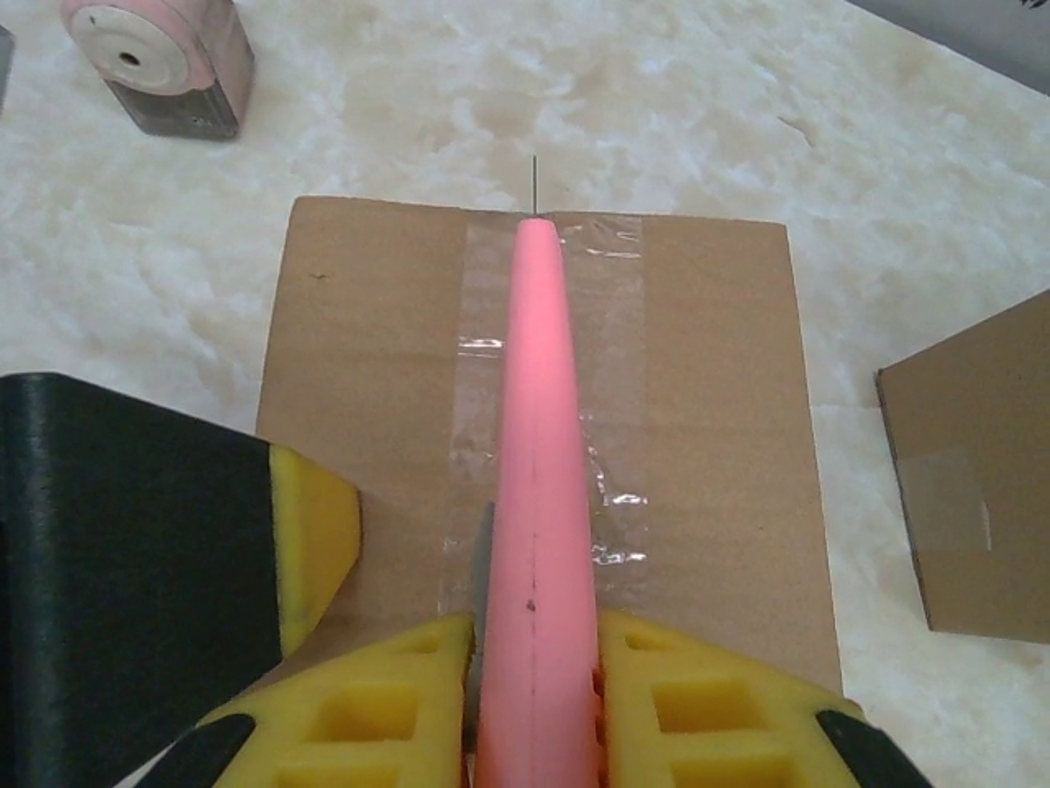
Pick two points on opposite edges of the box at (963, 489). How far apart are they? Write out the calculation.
True span ≈ 13.5 cm
Endpoints: (963, 332), (963, 632)
Span in pixels = 632 − 332 = 300 px
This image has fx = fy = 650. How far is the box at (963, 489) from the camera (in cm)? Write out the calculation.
Depth = focal length × true span ÷ span in pixels = 650 × 13.5 ÷ 300 = 29.2 cm
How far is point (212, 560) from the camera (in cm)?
9.7
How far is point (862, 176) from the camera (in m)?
0.383
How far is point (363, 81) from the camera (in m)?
0.375
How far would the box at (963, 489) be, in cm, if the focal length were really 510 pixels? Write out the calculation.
Depth = focal length × true span ÷ span in pixels = 510 × 13.5 ÷ 300 = 22.9 cm
